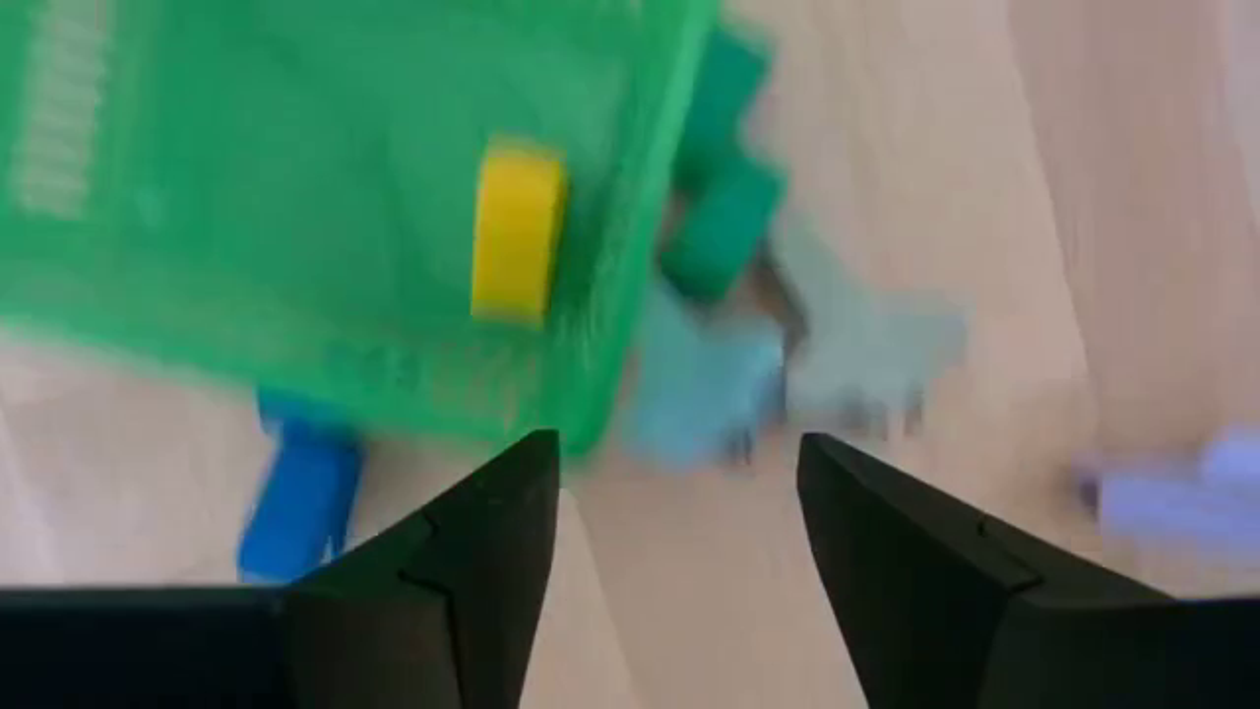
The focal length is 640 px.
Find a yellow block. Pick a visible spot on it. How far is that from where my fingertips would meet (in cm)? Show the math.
Where the fingertips would meet: pixel (690, 465), depth: about 10.9 cm
Yellow block: pixel (522, 170), depth: about 13.6 cm
Ahead = object depth - fingertip depth = 13.6 - 10.9 = 2.7 cm
Right of the fingertips: about -3.3 cm
Down from the fingertips: about -5.8 cm
Straight-line distance = sqrt(ahead^2 + right^2 + down^2) = sqrt(2.7^2 + (-3.3)^2 + (-5.8)^2) = 7.2 cm
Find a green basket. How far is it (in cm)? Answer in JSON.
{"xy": [247, 136], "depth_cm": 16.0}
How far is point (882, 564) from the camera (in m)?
0.079
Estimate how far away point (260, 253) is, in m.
0.163
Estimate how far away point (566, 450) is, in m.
0.116
